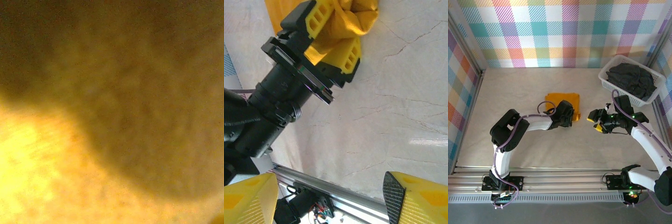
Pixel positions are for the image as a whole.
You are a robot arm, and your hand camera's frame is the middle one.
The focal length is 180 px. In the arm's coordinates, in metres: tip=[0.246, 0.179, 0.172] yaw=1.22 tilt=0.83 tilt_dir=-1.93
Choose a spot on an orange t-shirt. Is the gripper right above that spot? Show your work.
Orange t-shirt: pixel (360, 15)
Where the gripper would land: (444, 98)
Error right in the image ~ -0.106 m
Error up in the image ~ 0.080 m
Image right, in the arm's axes = (cos(yaw), sin(yaw)) = (cos(1.22), sin(1.22)) = (0.344, 0.939)
Image up, in the arm's axes = (-sin(yaw), cos(yaw)) = (-0.939, 0.344)
Move = error right * image right + error up * image up = -0.106 * (0.344, 0.939) + 0.080 * (-0.939, 0.344) = (-0.112, -0.072) m
Goal = tip + move = (0.246, 0.179) + (-0.112, -0.072) = (0.134, 0.107) m
Length of the move = sqrt((-0.112)**2 + (-0.072)**2) = 0.133 m
Lined up (within 0.02 m)? 0.133 >= 0.02, so no
